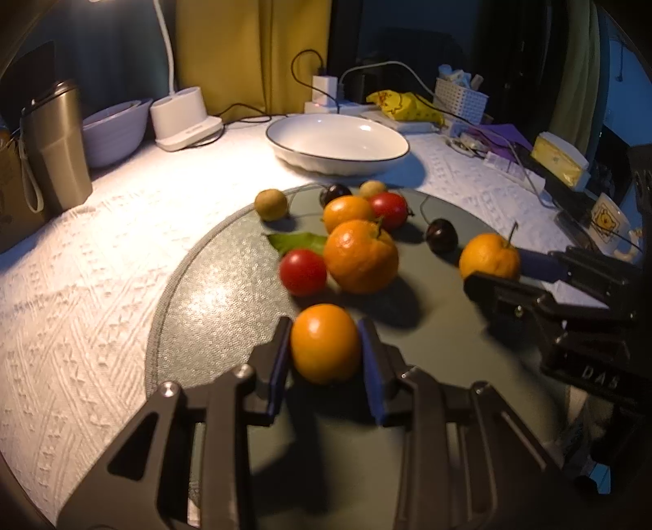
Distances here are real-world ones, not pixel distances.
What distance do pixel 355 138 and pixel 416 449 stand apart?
0.363 m

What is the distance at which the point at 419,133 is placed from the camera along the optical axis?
40.1cm

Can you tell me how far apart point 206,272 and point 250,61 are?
1.244 ft

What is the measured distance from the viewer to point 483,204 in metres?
0.254

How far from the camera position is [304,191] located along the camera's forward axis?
0.228m

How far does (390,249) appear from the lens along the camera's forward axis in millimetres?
132

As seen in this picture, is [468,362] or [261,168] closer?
[468,362]

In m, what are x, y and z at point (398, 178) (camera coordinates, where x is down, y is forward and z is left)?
(-0.099, 0.268, -0.087)

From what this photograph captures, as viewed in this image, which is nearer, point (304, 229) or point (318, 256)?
point (318, 256)

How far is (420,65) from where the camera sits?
0.480 m

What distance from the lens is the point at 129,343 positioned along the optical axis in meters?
0.112

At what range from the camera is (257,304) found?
142 mm

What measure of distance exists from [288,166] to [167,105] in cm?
23.4

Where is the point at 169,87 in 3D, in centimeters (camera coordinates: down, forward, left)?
(-28.2, 26.5, 24.7)

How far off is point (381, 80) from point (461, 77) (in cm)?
18.9

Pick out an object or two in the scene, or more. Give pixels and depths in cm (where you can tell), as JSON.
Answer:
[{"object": "white basket", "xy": [461, 100], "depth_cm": 38.3}, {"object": "white textured cloth", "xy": [82, 285]}, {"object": "green leaf", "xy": [296, 241], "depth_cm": 17.7}, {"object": "steel tumbler", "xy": [55, 147]}, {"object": "round grey mat", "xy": [212, 310], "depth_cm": 13.6}, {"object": "yellow bag", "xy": [404, 107], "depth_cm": 36.1}]

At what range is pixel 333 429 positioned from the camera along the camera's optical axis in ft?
0.320
